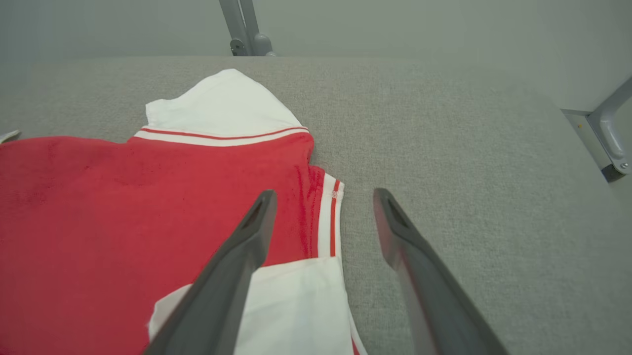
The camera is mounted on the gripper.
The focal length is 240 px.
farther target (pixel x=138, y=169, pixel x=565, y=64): Pixel x=565, y=64.
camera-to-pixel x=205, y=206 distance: 0.18 m.
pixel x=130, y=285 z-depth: 0.15 m.
